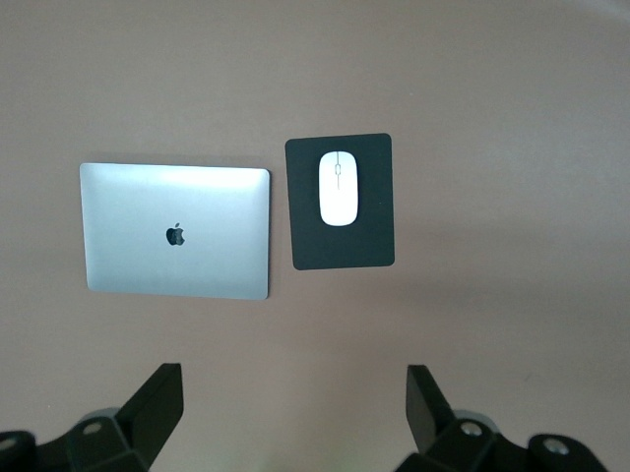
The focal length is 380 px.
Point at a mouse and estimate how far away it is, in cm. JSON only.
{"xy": [338, 164], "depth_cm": 57.2}
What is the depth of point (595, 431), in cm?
65.3
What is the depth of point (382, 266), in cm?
62.0
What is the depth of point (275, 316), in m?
0.639
